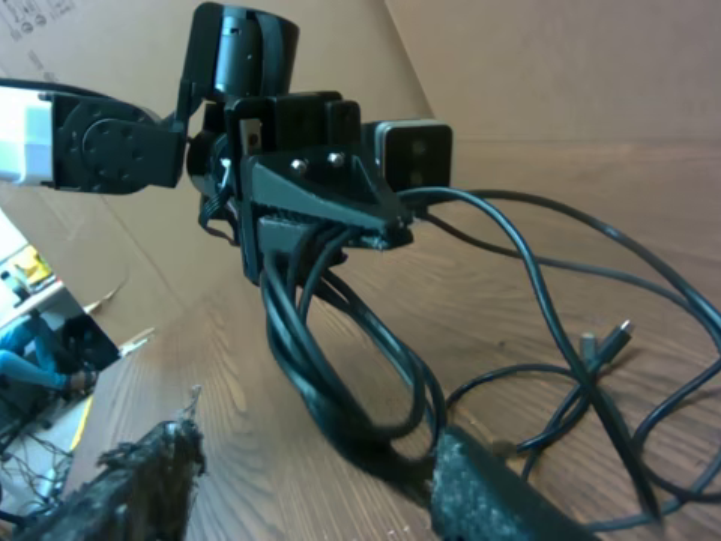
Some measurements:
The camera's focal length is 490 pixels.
- the spot at pixel (54, 362) z-depth: 315.7 centimeters
- the spot at pixel (313, 224) depth from viewpoint: 22.3 centimeters
- estimated depth of the spot at pixel (536, 120): 71.4 centimeters
- measured distance the spot at pixel (313, 224) to the spot at pixel (71, 442): 310.8 centimeters
- the spot at pixel (422, 137) camera range: 28.7 centimeters
- foreground pick, the spot at pixel (137, 374) vs the spot at pixel (71, 442): the spot at pixel (137, 374)
- viewer distance to the spot at pixel (574, 493): 28.4 centimeters
- the spot at pixel (54, 362) to the spot at pixel (137, 374) dist: 297.7 centimeters
